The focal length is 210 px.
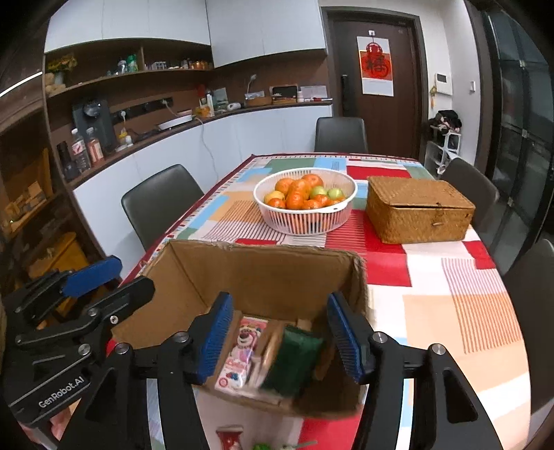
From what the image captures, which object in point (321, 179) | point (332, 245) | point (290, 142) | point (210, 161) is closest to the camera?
point (332, 245)

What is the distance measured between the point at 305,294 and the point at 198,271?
5.69 inches

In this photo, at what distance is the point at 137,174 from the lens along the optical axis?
0.89 m

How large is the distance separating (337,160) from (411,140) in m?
1.64

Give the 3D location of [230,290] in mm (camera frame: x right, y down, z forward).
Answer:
(-67, 71, 281)

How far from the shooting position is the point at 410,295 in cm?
30.6

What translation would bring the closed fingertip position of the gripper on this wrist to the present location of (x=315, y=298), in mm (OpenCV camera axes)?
(42, 36, 119)

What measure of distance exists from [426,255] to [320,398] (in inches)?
13.56

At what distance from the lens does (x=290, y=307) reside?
27.2 cm

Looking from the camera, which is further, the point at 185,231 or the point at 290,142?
the point at 290,142

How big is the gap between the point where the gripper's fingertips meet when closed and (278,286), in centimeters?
12.1

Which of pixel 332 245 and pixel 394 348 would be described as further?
pixel 332 245

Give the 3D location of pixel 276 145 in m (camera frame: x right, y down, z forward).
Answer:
(-0.036, -0.847, 1.817)

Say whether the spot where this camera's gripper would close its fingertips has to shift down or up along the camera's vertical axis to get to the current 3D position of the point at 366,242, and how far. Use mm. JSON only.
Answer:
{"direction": "up", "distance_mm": 27}

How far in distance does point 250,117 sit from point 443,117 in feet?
5.95

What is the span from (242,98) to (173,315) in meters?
2.23

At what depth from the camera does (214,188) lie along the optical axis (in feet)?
2.54

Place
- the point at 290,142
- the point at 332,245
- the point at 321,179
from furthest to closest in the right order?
the point at 290,142 > the point at 321,179 > the point at 332,245

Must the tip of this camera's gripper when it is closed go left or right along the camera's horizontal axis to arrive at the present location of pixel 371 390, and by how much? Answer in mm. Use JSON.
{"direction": "right", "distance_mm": 29}

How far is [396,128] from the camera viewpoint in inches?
70.47

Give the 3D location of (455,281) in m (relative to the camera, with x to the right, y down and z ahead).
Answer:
(0.336, 0.083, 0.302)

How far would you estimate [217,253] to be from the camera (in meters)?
0.24

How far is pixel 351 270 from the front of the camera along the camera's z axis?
206 mm

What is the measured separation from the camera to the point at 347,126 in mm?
1367

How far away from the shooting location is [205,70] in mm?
1463

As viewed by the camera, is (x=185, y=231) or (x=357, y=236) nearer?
(x=357, y=236)

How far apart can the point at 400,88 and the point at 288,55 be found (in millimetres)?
1161
